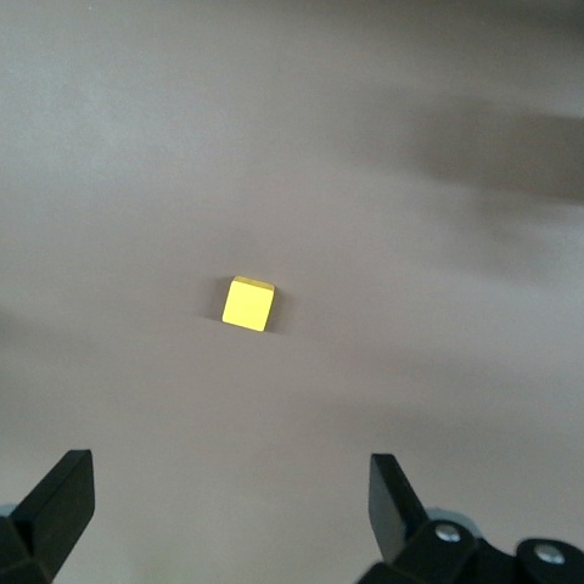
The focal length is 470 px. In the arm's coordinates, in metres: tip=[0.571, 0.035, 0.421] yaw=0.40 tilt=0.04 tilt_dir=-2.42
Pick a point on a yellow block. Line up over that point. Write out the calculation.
Yellow block: at (248, 303)
Going straight down, the gripper lands at: (268, 303)
Gap right in the image: about -0.022 m
Gap up in the image: about -0.001 m
Image right, in the arm's axes = (cos(yaw), sin(yaw)) = (cos(0.40), sin(0.40)) = (0.921, 0.389)
Image up, in the arm's axes = (-sin(yaw), cos(yaw)) = (-0.389, 0.921)
Move = gap right * image right + gap up * image up = -0.022 * (0.921, 0.389) + (-0.001) * (-0.389, 0.921) = (-0.020, -0.009) m
Target = tip + move = (0.571, 0.035) + (-0.020, -0.009) = (0.551, 0.026) m
Distance to move = sqrt((-0.020)^2 + (-0.009)^2) = 0.022 m
Lined up before moving (within 0.02 m)? 0.022 >= 0.02, so no
